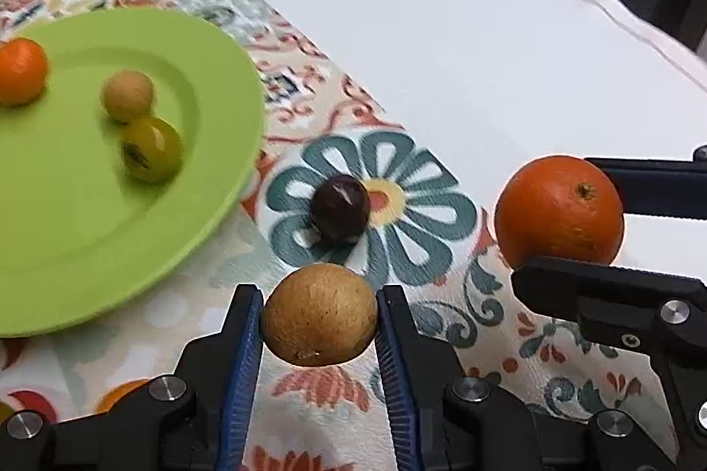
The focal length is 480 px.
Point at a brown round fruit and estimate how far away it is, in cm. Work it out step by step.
Position in the image: (321, 314)
Opposite edges: (262, 314), (376, 314)
Span in the image = 376 - 262 = 114 px
Actual span ≈ 2.8 cm
Distance from the camera = focal length * actual span / span in the image = 480 * 2.8 / 114 = 11.8 cm
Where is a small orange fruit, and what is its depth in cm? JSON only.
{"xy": [20, 62], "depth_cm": 23.1}
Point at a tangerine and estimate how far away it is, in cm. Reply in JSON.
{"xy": [561, 207], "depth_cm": 12.0}
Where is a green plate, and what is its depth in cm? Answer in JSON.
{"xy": [68, 239], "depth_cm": 19.2}
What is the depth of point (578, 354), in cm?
16.7
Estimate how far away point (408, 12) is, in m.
0.328
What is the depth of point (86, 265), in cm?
17.4
